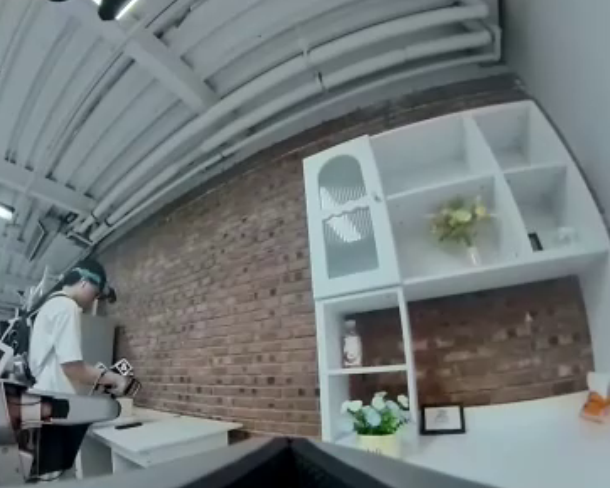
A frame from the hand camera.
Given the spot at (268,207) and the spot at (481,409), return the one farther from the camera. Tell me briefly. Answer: Farther: the spot at (268,207)
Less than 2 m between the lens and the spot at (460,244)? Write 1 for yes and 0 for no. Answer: 1
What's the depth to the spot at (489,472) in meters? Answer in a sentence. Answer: I'd say 0.34 m.
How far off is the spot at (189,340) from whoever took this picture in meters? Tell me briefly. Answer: About 1.48 m.
